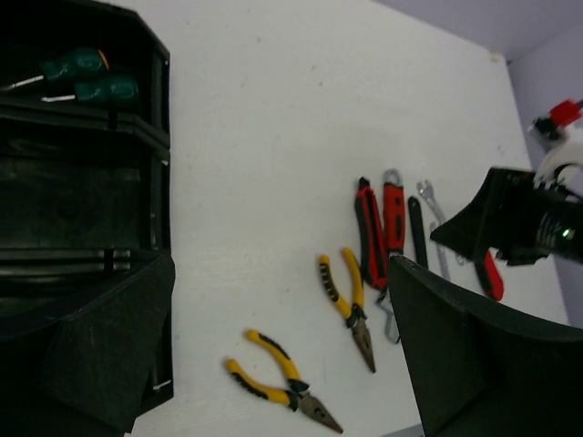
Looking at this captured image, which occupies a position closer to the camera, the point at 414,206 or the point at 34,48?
the point at 34,48

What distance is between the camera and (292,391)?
39.4 cm

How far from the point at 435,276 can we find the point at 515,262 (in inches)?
11.79

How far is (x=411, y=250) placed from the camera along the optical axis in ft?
1.754

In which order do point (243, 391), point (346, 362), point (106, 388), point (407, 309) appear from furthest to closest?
1. point (346, 362)
2. point (243, 391)
3. point (407, 309)
4. point (106, 388)

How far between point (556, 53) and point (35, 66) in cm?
95.9

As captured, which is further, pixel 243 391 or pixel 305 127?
pixel 305 127

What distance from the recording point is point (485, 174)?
0.670m

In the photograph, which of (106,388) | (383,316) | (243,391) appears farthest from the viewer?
(383,316)

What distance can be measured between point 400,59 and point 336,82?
17.0 cm

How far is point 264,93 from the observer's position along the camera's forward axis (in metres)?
0.476

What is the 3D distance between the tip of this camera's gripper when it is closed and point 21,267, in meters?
0.211

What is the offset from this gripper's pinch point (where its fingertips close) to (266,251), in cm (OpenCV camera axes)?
(-2.7, 1.8, 27.5)

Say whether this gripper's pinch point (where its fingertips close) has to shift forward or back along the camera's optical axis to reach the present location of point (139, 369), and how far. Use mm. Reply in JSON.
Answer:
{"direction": "back", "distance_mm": 32}

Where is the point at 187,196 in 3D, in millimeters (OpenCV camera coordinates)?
(-119, -30, 395)

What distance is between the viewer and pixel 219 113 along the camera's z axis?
1.439 ft

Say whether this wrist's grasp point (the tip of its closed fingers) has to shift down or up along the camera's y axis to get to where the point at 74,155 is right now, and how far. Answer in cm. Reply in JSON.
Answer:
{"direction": "up", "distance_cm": 8.0}

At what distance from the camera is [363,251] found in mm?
485

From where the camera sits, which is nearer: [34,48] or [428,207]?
[34,48]

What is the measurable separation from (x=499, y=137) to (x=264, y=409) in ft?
2.243

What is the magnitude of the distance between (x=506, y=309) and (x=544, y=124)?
333 millimetres

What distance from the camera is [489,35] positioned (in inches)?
29.74

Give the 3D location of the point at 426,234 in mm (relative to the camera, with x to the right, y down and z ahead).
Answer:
(209, 18, 559)

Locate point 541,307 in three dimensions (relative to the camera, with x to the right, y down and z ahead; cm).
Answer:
(46.4, 15.8, 65.9)

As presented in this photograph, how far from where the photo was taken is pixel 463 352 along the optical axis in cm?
8.4

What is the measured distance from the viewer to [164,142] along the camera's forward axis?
0.352 metres
